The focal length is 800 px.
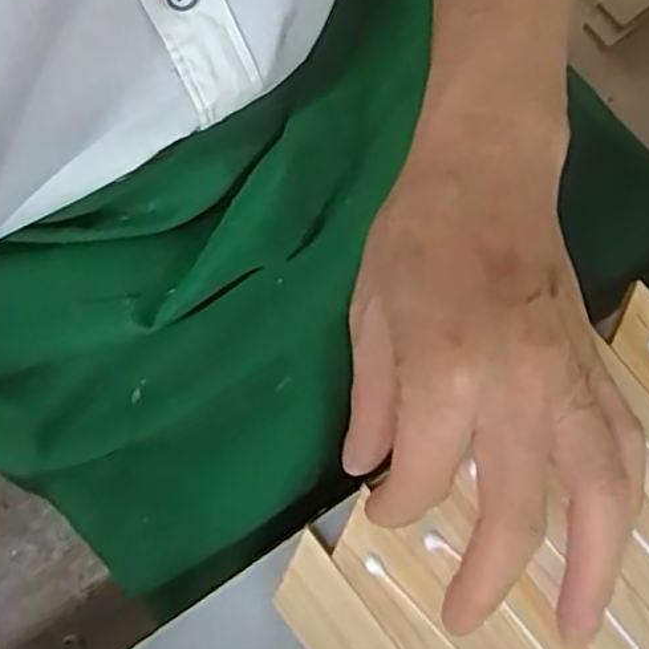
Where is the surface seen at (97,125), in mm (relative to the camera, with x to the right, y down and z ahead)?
(-84, -74, 288)

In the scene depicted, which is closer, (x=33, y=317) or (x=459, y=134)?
(x=459, y=134)

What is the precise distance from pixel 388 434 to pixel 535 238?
3.23 inches

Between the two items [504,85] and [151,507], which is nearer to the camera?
[504,85]

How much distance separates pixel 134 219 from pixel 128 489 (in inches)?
5.70

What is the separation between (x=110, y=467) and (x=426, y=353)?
0.26 m

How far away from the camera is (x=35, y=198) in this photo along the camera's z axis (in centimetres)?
30.0

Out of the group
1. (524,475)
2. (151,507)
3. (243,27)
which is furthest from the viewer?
(151,507)

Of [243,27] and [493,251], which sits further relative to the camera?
[243,27]

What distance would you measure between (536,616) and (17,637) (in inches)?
32.34

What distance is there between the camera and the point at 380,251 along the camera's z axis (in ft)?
0.85

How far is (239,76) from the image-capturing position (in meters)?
0.28

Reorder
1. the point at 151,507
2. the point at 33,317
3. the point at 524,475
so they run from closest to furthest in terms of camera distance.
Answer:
the point at 524,475 < the point at 33,317 < the point at 151,507

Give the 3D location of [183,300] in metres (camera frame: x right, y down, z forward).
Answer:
(-0.067, -0.013, 0.384)

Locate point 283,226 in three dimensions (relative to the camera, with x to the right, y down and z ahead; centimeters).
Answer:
(-2.0, -4.8, 37.8)

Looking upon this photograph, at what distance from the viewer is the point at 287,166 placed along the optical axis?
0.37 m

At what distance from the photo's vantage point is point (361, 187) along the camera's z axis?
1.278ft

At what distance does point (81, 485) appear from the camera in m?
0.47

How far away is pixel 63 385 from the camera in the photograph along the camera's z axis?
0.41 m

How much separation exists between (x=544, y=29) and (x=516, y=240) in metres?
0.07

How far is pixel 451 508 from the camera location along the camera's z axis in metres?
0.30

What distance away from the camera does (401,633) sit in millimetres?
298

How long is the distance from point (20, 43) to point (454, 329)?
0.15m
